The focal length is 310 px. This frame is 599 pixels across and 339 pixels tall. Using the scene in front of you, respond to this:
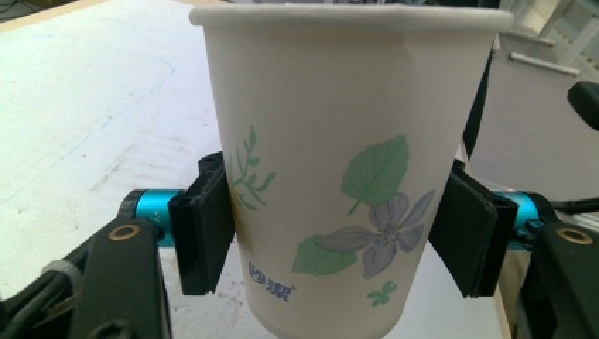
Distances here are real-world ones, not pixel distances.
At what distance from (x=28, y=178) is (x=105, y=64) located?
16.7 centimetres

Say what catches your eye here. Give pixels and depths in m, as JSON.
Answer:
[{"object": "cup", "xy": [339, 170], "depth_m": 0.064}]

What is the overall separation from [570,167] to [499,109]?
1.523ft

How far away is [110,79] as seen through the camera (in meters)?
0.300

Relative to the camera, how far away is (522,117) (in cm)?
158.7

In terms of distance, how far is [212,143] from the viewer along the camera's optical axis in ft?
0.829

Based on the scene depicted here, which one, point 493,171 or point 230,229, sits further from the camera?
point 493,171

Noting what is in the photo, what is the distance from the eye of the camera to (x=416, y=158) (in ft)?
0.215

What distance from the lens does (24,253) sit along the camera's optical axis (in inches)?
6.53

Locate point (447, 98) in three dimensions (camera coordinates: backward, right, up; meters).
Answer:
(-0.061, 0.029, 0.014)

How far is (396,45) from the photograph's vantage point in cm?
5.2

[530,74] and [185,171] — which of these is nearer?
[185,171]

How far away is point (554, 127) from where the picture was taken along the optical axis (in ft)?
5.104

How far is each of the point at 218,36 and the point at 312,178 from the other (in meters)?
0.035

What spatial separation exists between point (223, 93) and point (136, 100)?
0.836 ft

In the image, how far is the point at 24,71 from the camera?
11.36 inches

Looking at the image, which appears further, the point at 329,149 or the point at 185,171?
the point at 185,171

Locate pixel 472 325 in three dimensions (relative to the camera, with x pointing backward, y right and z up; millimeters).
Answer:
(-172, 98, -88)
